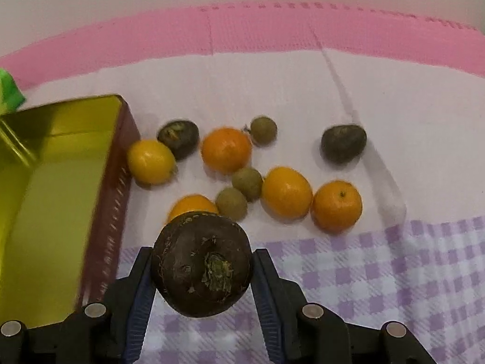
### Imagine someone sliding the orange located at (338, 204) over to the brown round fruit located at (202, 251). Right or left, in the image?
Left.

### if the fingers only open to 0.072 metres, is the brown round fruit located at (202, 251) narrow enough for them? Answer yes or no.
Yes.

### Imagine someone sliding the brown round fruit located at (202, 251) over to the gold tin tray located at (30, 244). Right or left, in the image?
Left.

